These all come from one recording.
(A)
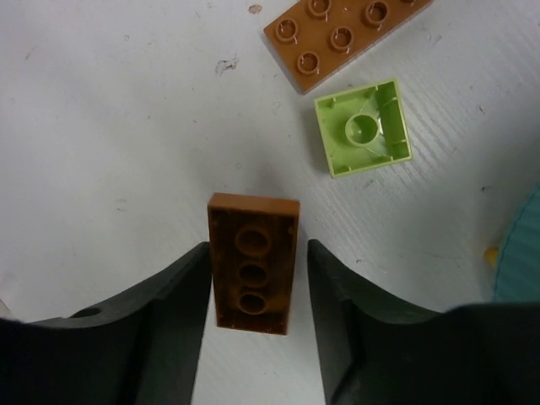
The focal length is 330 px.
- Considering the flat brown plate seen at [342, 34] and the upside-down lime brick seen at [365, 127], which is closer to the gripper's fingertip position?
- The upside-down lime brick.
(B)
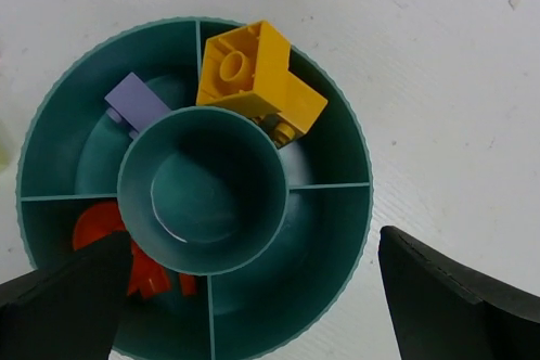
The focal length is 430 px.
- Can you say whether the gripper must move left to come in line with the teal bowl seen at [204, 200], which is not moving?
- Yes.
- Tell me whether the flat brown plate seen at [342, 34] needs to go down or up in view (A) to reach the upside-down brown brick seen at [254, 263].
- Down.
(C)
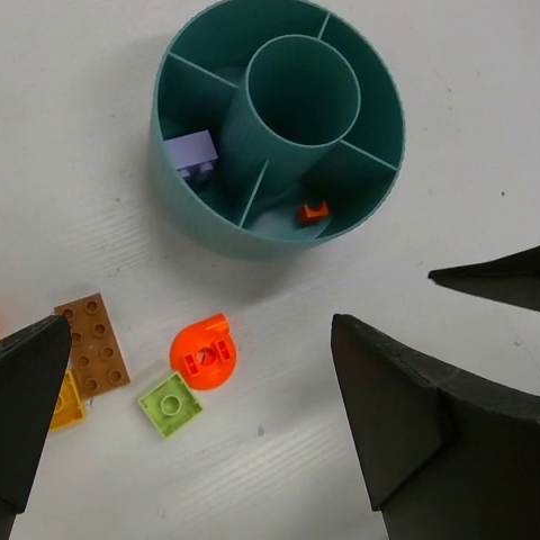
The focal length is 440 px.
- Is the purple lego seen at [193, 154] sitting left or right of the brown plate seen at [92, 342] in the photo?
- Right.
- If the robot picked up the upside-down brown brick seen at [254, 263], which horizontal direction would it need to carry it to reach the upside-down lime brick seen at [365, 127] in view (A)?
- Right.
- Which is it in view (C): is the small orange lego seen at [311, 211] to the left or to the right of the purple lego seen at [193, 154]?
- Right.
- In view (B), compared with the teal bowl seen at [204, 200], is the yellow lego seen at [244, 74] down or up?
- Up.
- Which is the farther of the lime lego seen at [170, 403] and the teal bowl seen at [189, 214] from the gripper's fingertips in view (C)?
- The lime lego.
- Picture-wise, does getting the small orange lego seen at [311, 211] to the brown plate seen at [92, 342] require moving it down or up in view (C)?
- Down.
